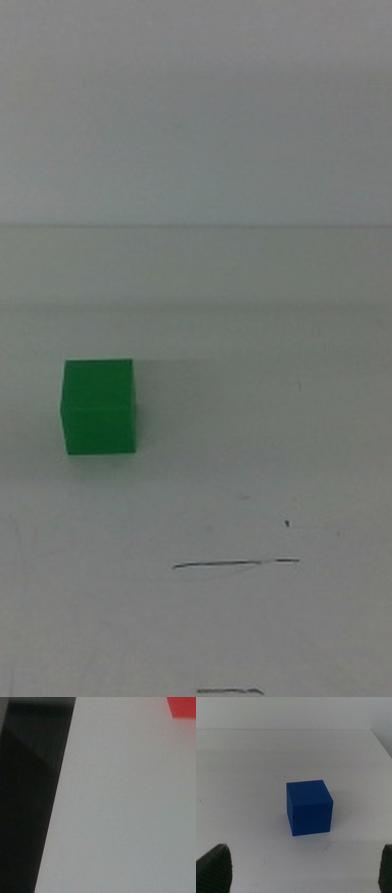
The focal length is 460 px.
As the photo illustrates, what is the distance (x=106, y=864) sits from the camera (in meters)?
0.369

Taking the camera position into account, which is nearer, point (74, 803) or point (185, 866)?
point (185, 866)

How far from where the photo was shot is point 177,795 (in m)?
0.367

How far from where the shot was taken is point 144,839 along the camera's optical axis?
36.5 centimetres

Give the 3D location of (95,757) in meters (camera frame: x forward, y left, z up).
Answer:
(0.399, 0.002, 0.031)

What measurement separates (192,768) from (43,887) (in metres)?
0.153

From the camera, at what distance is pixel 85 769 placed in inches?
15.72

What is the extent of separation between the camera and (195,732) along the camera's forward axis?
377mm

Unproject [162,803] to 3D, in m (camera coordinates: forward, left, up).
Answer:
(0.369, -0.051, -0.007)

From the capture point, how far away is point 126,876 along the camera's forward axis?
0.361 meters

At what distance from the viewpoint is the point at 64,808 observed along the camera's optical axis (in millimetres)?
395

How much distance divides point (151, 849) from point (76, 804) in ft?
0.247

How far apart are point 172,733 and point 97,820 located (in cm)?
9.6

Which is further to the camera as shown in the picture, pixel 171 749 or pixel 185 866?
pixel 171 749

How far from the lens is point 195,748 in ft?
1.224

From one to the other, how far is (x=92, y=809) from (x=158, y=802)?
55mm

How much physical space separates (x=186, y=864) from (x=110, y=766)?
4.16 inches

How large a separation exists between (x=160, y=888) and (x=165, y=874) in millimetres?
12

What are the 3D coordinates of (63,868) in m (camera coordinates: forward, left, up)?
(0.379, 0.027, -0.059)

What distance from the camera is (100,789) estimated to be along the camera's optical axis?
1.277ft
